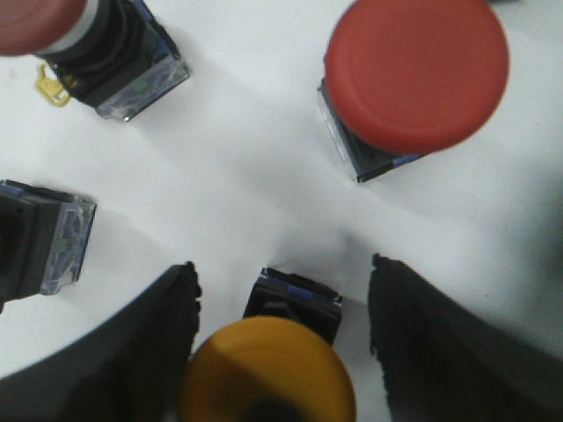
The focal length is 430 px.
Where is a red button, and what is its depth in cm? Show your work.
Pixel: (417, 68)
Endpoints: (325, 76), (507, 76)
Span in the image = 507 − 325 = 182 px
Real span ≈ 3.8 cm
Distance = focal length × real span ÷ span in the image = 430 × 3.8 ÷ 182 = 9.0 cm
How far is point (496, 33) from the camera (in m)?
0.090
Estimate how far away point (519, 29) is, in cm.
16.3
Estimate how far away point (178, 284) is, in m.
0.106
